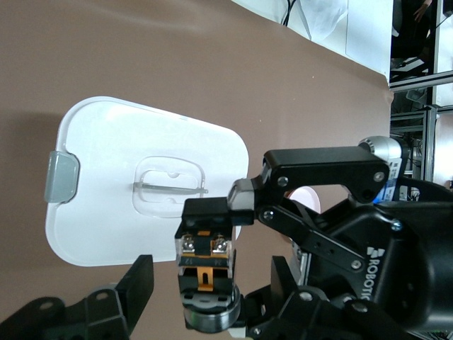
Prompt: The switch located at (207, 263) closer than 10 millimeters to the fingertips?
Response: No.

